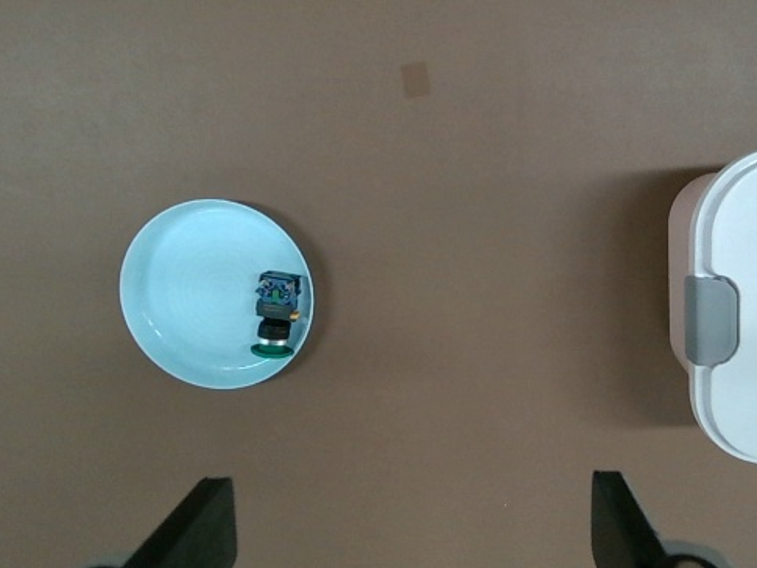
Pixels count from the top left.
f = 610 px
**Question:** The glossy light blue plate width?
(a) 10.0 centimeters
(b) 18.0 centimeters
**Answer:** (b) 18.0 centimeters

